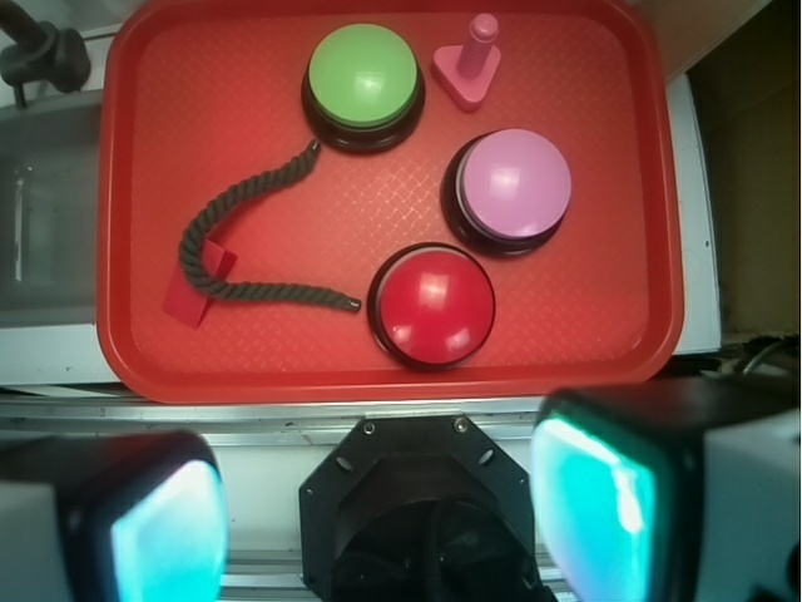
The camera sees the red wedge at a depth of 281mm.
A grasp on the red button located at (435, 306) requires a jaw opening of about 80mm.
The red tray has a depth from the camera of 287mm.
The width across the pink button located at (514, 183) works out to 72mm.
